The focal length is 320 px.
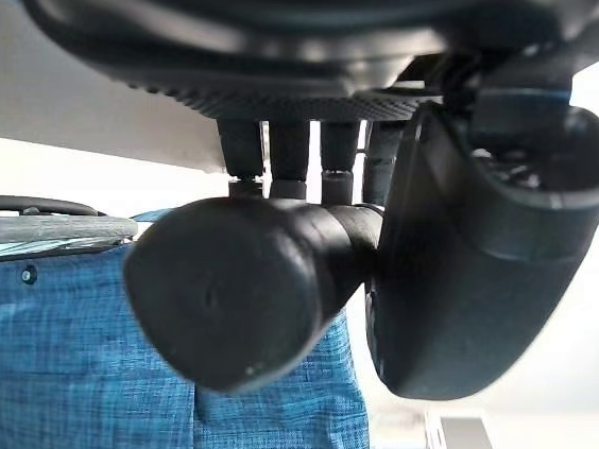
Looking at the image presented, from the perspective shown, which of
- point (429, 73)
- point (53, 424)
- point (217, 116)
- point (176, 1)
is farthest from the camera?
point (53, 424)

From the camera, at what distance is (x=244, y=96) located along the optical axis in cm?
7.0

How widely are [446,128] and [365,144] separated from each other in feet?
0.299

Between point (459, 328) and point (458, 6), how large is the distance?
5.5 centimetres

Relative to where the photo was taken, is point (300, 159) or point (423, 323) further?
point (300, 159)

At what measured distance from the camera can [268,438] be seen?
22.9 cm

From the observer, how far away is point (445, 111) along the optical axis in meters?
0.054

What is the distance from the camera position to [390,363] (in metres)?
0.079

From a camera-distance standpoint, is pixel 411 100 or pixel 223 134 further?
pixel 223 134

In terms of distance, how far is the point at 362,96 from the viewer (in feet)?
0.262

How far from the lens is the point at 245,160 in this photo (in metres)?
0.130

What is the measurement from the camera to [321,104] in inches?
3.44

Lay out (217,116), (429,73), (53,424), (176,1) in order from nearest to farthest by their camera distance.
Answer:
(176,1) → (429,73) → (217,116) → (53,424)

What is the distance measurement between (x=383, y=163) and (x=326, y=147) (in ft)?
0.086

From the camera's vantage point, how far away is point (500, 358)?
0.068 meters

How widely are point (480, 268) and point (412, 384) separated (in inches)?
1.56

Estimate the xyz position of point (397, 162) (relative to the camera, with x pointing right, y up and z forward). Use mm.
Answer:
(20, 13, 66)

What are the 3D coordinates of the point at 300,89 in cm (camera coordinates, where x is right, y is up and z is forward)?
(0.0, 2.6, 6.2)

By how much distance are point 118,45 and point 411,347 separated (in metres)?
0.080

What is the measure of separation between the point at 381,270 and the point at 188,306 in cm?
4.4

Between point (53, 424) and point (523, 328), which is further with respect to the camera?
point (53, 424)

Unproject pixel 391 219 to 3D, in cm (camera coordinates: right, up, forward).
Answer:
(2.0, 0.1, 6.9)

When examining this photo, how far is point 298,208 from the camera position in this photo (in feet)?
0.216
